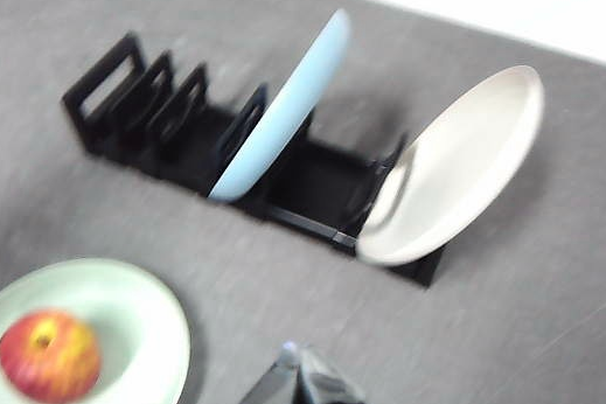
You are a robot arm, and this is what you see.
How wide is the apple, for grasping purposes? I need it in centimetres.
~7.7 centimeters
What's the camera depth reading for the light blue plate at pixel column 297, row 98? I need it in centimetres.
~39.5 centimeters
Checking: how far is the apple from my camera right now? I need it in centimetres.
~39.7 centimeters
